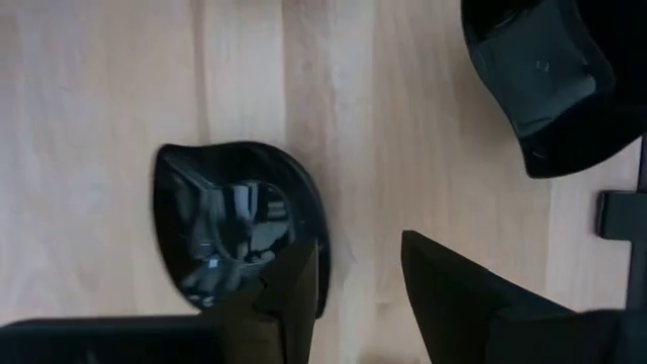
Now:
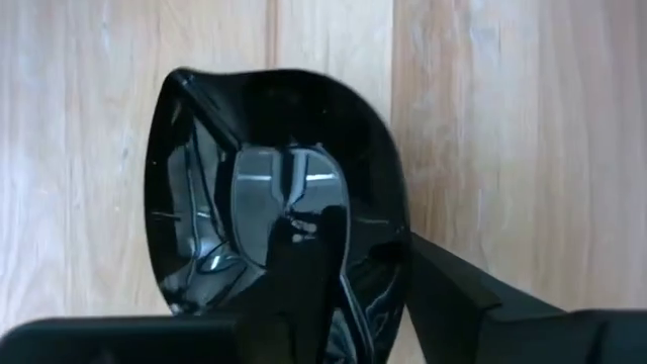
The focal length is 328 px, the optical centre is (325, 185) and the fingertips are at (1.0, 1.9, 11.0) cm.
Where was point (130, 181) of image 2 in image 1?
[102, 206]
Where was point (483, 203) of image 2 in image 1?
[344, 187]
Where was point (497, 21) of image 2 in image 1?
[350, 99]
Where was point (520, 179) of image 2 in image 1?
[364, 181]
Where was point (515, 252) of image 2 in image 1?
[363, 216]
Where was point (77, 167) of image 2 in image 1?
[52, 196]
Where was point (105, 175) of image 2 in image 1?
[79, 201]
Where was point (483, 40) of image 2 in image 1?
[342, 110]
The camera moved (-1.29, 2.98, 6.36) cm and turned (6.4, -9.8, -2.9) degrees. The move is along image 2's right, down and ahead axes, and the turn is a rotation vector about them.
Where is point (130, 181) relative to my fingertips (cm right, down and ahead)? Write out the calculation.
Match in image 1: (102, 206)
Lens distortion: small
Corrected for the turn = (102, 206) rotated by (-6.4, 9.8, 2.9) degrees = (173, 230)
Shift in y = 230 - 181 = 49 px
Pixels from centre = 230 - 185 = 45 px
Depth = (focal length × move down - pixels from centre × move ahead) / shift = (328 × 2.98 - 45 × 6.36) / 49 = (977.44 - 286.2) / 49 = 691.24 / 49 = 14.1 cm
Right of the camera = (x - centre x) × depth / focal length = (130 - 325) × 14.1 / 328 = -8.4 cm
Down from the camera = (y - centre y) × depth / focal length = (181 - 185) × 14.1 / 328 = -0.2 cm
From the fingertips = (right, down, depth) - fingertips = (-8.4, -0.2, 14.1) - (1.0, 1.9, 11.0) = (-9.4, -2.1, 3.1) cm
Between the fingers? no
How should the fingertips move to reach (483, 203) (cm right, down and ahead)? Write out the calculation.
Match in image 1: (344, 187)
Lens distortion: small
Corrected for the turn = (344, 187) rotated by (-6.4, 9.8, 2.9) degrees = (401, 227)
Shift in x = 401 - 483 = -82 px
Pixels from centre = 401 - 325 = 76 px
Depth = (focal length × move right - pixels from centre × move ahead) / shift = (328 × (-1.29) - 76 × 6.36) / (-82) = (-423.12 - 483.36) / (-82) = -906.48 / (-82) = 11.1 cm
Right of the camera = (x - centre x) × depth / focal length = (483 - 325) × 11.1 / 328 = 5.3 cm
Down from the camera = (y - centre y) × depth / focal length = (203 - 185) × 11.1 / 328 = 0.6 cm
From the fingertips = (right, down, depth) - fingertips = (5.3, 0.6, 11.1) - (1.0, 1.9, 11.0) = (4.3, -1.3, 0.1) cm
Between the fingers? maybe
